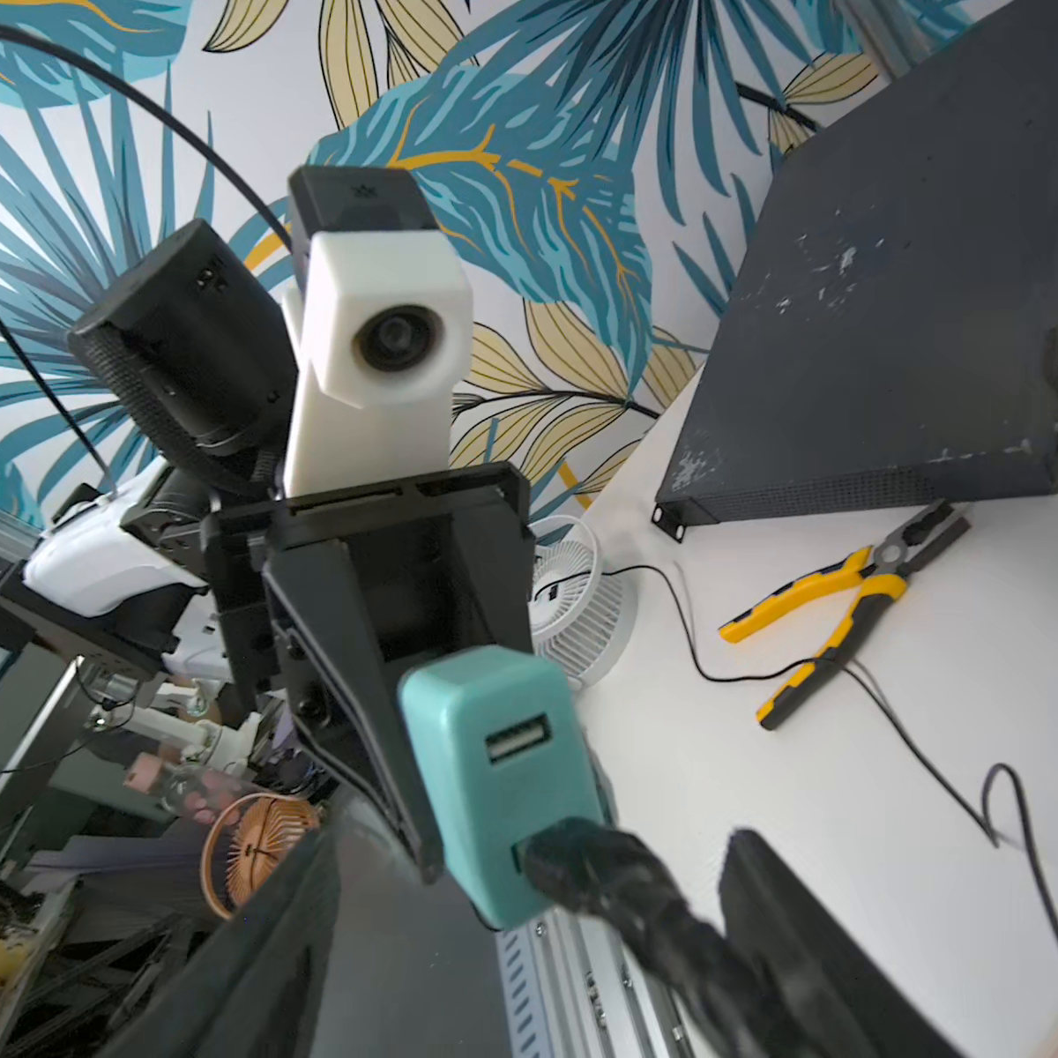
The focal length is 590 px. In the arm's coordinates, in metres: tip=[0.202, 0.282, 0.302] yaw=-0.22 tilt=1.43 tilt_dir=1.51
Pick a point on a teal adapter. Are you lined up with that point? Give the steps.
Teal adapter: at (489, 707)
Going straight down, the gripper lands at: (546, 867)
Error right in the image: about 0.003 m
Error up in the image: about 0.020 m
Image right, in the arm's axes = (cos(yaw), sin(yaw)) = (cos(-0.22), sin(-0.22)) = (0.976, -0.218)
Image up, in the arm's axes = (-sin(yaw), cos(yaw)) = (0.218, 0.976)
Move = error right * image right + error up * image up = 0.003 * (0.976, -0.218) + 0.020 * (0.218, 0.976) = (0.007, 0.019) m
New position = tip + move = (0.202, 0.282) + (0.007, 0.019) = (0.209, 0.301) m
Distance to move = sqrt(0.007^2 + 0.019^2) = 0.02025 m
Lined up (within 0.02 m)? 0.02025 >= 0.02, so no
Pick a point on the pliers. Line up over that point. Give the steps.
Pliers: at (877, 567)
Going straight down, the gripper lands at: (546, 867)
Error right in the image: about 0.033 m
Error up in the image: about 0.240 m
Image right, in the arm's axes = (cos(yaw), sin(yaw)) = (cos(-0.22), sin(-0.22)) = (0.976, -0.218)
Image up, in the arm's axes = (-sin(yaw), cos(yaw)) = (0.218, 0.976)
Move = error right * image right + error up * image up = 0.033 * (0.976, -0.218) + 0.240 * (0.218, 0.976) = (0.085, 0.227) m
New position = tip + move = (0.202, 0.282) + (0.085, 0.227) = (0.287, 0.509) m
Distance to move = sqrt(0.085^2 + 0.227^2) = 0.242 m
Lined up before the move (within 0.02 m)? 0.242 >= 0.02, so no
